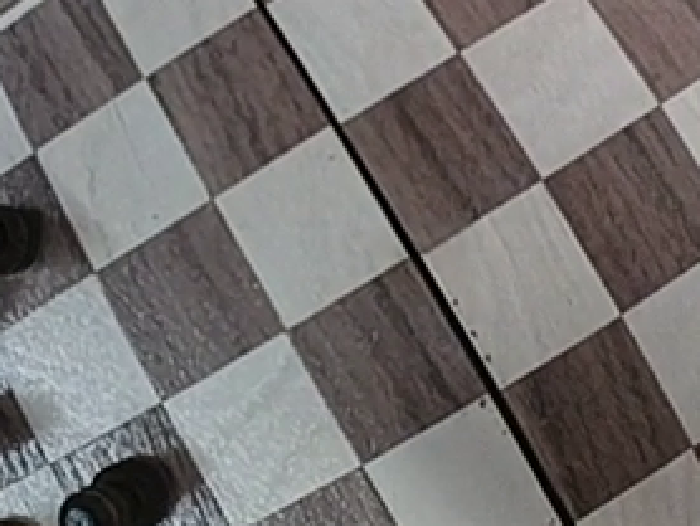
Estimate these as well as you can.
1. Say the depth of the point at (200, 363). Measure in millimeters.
Looks like 170mm.
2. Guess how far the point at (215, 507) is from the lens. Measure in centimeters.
It's 16.8cm away.
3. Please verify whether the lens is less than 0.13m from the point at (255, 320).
no
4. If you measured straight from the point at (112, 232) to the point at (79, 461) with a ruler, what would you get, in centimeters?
Roughly 4.9cm.
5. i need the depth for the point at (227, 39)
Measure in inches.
It's roughly 6.9in from the lens.
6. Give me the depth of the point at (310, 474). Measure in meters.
Close to 0.166m.
